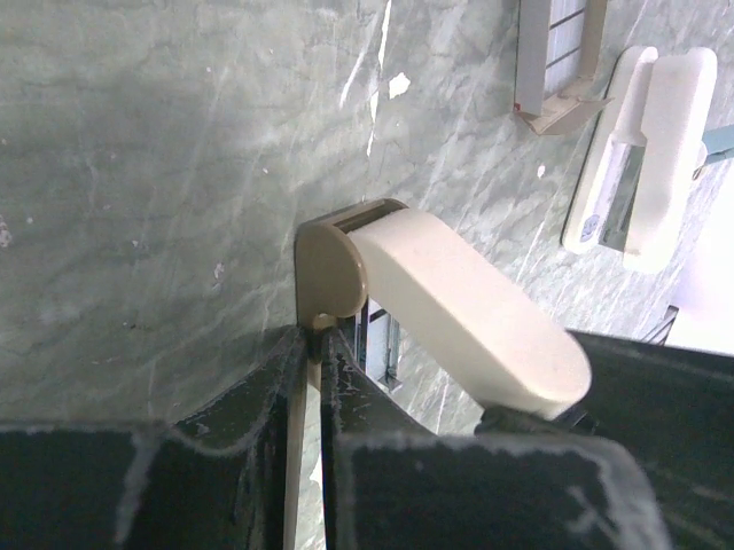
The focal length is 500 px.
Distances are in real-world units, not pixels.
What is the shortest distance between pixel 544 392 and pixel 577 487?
7.5cm

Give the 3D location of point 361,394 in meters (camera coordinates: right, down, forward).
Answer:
(-0.001, 0.022, 0.091)

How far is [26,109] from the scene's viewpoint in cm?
7.9

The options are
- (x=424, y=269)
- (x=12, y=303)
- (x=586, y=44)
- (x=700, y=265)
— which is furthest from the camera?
(x=700, y=265)

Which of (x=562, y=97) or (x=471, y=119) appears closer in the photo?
(x=471, y=119)

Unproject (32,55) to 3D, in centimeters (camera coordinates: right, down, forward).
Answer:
(-5.5, -3.6, 7.7)

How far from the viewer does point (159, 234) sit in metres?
0.106

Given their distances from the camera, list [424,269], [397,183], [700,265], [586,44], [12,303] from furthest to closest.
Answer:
[700,265] → [586,44] → [397,183] → [424,269] → [12,303]

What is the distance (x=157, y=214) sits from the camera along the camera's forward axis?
4.07 inches

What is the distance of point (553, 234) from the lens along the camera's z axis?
271 millimetres

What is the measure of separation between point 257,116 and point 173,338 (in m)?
0.057

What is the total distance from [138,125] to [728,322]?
30.68 inches

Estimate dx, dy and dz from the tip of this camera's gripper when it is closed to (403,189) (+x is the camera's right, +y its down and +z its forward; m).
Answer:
(0.028, -0.046, 0.014)

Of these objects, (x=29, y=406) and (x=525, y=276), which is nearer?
(x=29, y=406)

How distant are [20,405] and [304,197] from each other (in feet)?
0.266

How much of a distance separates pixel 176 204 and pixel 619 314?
446mm

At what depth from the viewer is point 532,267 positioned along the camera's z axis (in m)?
0.267

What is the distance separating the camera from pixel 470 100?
0.171 m

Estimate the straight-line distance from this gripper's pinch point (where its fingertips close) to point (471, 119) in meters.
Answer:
0.094

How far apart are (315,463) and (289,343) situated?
85 millimetres

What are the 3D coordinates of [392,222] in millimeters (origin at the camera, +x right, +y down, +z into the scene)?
(6, -13, 125)

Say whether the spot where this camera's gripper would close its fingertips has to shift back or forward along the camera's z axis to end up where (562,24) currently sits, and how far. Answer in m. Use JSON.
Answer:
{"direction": "forward", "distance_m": 0.036}

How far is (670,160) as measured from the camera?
23.7cm

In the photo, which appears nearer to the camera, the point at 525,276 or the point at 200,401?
the point at 200,401

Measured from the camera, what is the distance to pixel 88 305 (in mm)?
100

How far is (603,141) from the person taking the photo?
25.5 centimetres

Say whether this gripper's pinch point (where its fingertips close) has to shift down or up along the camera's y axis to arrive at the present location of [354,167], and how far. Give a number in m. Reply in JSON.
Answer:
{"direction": "up", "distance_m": 0.049}
